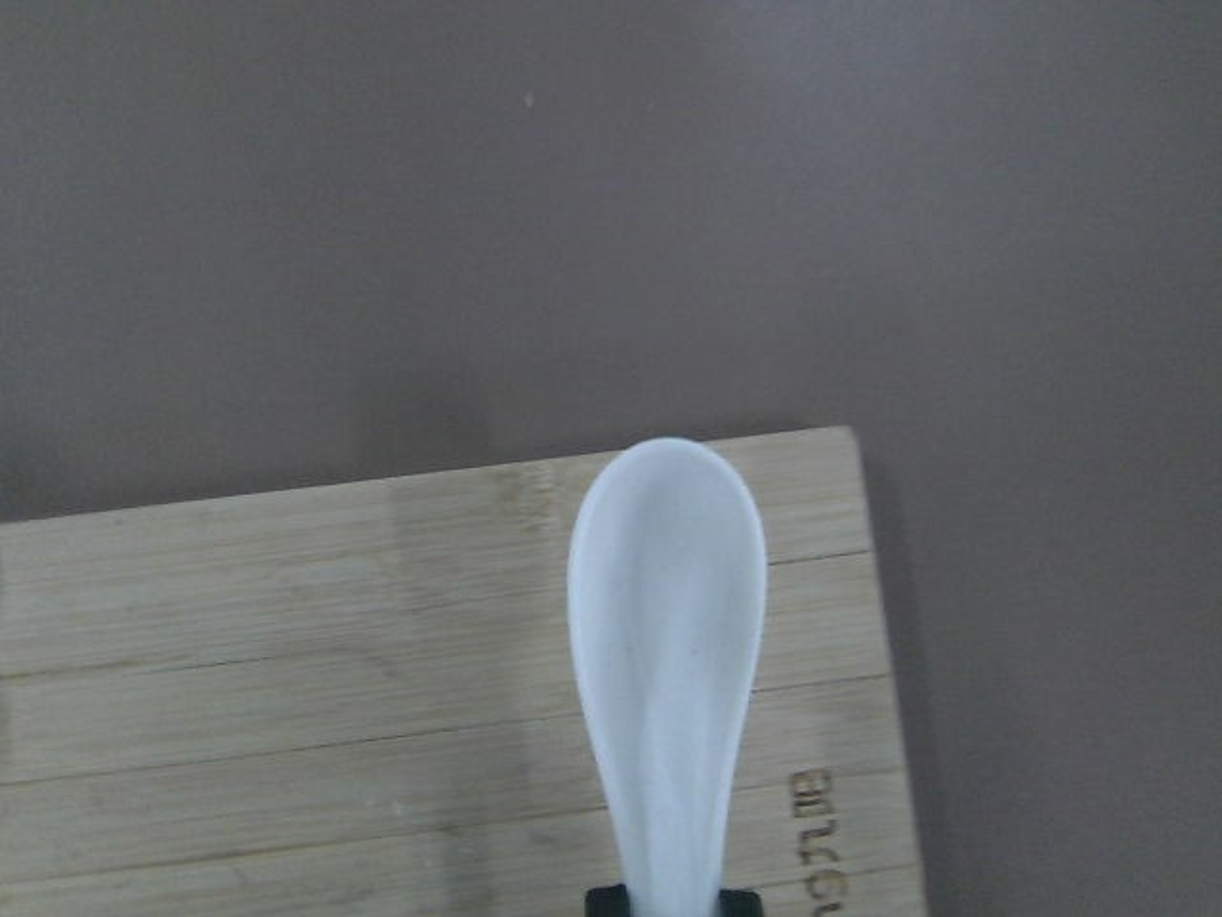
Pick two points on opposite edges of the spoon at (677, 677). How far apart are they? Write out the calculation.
True span ≈ 3.4 cm
Opposite edges: (577, 677), (753, 677)
Span in pixels = 753 - 577 = 176 px
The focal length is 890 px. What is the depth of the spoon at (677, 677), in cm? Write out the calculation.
Distance from the camera = focal length × true span / span in pixels = 890 × 3.4 / 176 = 17.2 cm
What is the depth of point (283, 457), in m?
0.245
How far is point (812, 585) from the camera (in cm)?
22.7
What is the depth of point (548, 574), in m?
0.225
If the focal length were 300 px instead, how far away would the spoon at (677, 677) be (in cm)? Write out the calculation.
Distance from the camera = focal length × true span / span in pixels = 300 × 3.4 / 176 = 5.8 cm
